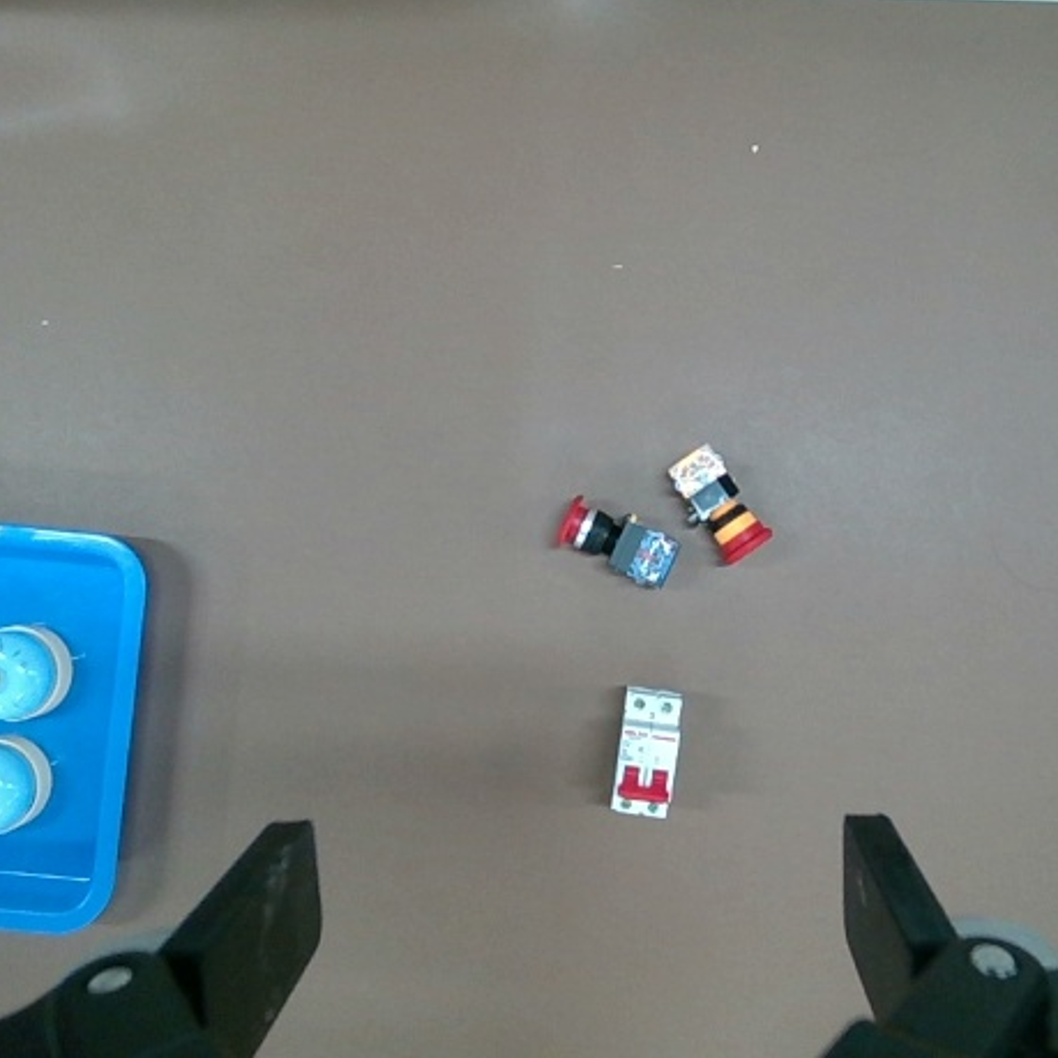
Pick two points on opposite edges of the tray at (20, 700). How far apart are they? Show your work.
Real span: about 26.3 cm
Edge pixels: (20, 529), (20, 930)
Span in the image = 930 - 529 = 401 px
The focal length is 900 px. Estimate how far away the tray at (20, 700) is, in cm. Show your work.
Depth = focal length * real span / span in the image = 900 * 26.3 / 401 = 59.0 cm
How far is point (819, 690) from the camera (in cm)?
61.2
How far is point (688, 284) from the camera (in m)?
0.62
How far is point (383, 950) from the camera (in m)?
0.61
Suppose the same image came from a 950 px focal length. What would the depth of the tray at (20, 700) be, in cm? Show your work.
Depth = focal length * real span / span in the image = 950 * 26.3 / 401 = 62.3 cm
